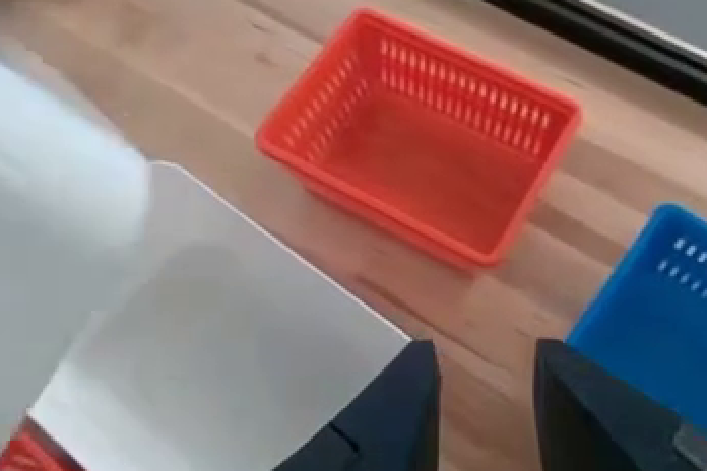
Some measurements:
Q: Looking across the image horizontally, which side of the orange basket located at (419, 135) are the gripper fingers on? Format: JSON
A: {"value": "right"}
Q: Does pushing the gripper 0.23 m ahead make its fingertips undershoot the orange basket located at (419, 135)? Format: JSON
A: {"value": true}
